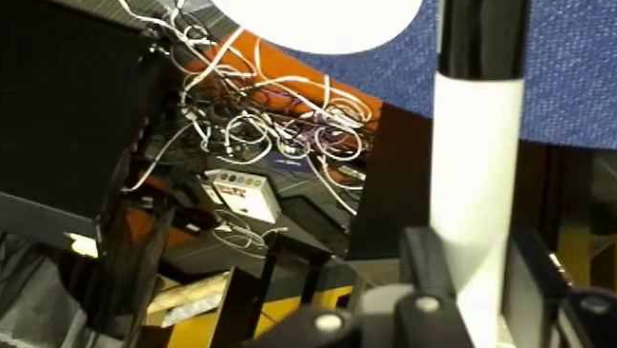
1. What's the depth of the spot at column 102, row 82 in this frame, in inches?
About 64.9 in
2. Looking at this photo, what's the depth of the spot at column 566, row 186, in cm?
About 135.2 cm
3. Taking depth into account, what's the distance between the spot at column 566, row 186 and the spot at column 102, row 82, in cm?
About 105.3 cm
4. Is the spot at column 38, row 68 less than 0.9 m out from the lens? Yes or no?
No
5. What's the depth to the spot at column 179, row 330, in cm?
About 363.6 cm
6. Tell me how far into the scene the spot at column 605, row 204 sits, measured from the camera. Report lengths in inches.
About 72.6 in
